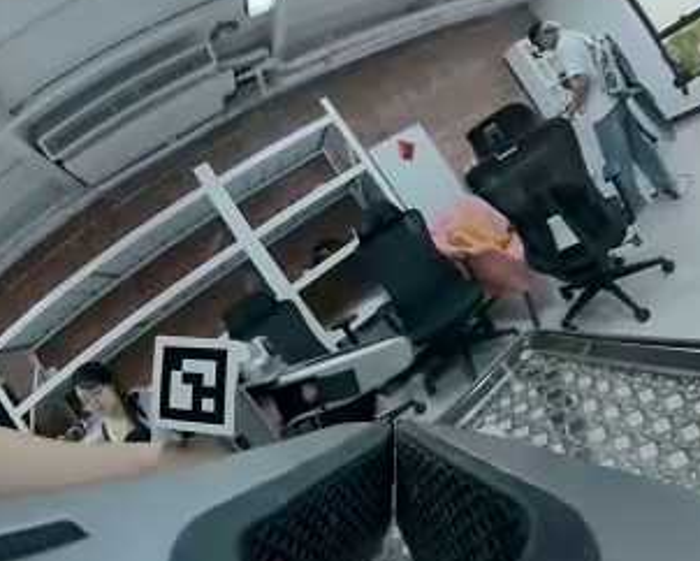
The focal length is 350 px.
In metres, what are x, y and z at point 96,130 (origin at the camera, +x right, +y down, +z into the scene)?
(-1.654, -0.916, 1.929)

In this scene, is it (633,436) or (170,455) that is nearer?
(170,455)

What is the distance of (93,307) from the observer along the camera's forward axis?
2.489 meters

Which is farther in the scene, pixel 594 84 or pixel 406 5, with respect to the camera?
pixel 406 5

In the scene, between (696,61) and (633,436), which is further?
(696,61)

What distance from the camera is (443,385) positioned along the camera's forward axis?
6.684ft

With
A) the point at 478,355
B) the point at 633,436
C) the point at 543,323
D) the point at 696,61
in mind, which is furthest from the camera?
the point at 696,61

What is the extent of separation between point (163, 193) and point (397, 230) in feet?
6.229

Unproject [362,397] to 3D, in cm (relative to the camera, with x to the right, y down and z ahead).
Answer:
(0.9, 9.1, 26.6)

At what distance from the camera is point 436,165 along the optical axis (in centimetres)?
248.3

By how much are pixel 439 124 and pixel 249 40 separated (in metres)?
1.922

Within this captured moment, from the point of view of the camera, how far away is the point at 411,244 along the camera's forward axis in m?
2.144

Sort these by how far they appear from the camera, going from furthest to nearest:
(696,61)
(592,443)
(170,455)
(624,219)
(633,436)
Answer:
1. (696,61)
2. (624,219)
3. (592,443)
4. (633,436)
5. (170,455)

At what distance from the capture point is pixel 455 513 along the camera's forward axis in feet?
0.291

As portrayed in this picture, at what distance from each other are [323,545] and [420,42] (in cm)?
418.8

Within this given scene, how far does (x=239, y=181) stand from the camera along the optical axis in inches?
94.88

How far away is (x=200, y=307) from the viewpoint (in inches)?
105.95

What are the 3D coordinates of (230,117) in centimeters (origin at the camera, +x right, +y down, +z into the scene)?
(-102.0, -133.6, 271.3)

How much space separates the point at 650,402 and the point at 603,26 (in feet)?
16.631

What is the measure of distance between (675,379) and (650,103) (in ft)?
8.569

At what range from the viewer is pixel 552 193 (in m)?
1.295

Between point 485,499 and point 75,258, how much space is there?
326.1 centimetres

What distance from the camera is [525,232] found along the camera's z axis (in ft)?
4.840
